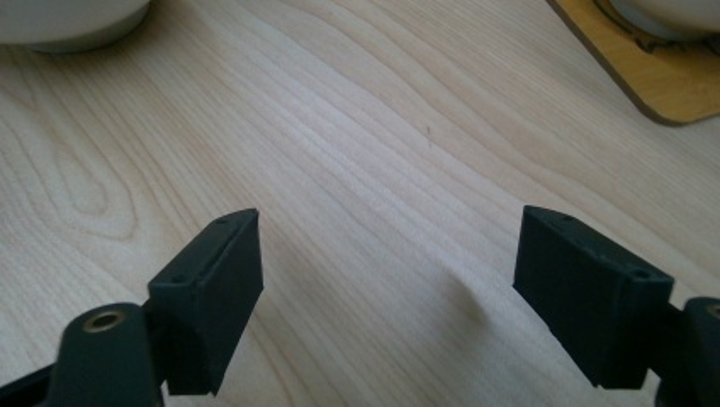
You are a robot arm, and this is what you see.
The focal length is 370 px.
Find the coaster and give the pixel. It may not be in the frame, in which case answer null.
(654,90)
